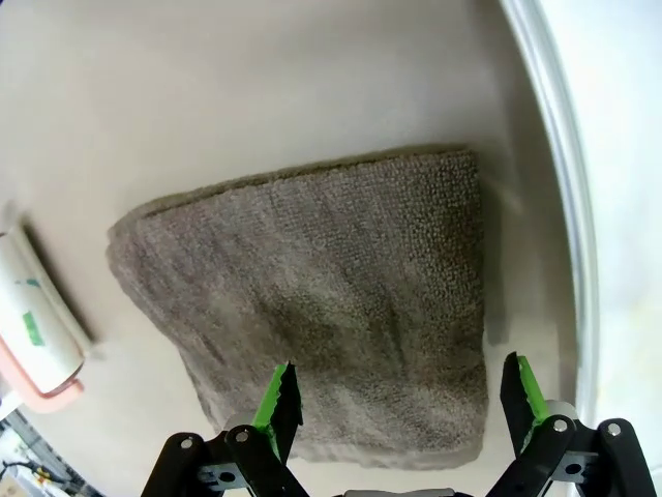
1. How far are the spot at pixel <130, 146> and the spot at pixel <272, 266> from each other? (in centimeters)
roughly 8.6 centimeters
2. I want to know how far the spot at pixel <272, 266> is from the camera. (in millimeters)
roughly 144 millimeters
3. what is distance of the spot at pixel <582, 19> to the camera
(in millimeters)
roughly 82 millimeters
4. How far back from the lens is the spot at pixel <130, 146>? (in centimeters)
roughly 14.9 centimeters
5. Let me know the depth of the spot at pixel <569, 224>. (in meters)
roughly 0.114 meters
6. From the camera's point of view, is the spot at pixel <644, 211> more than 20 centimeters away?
no
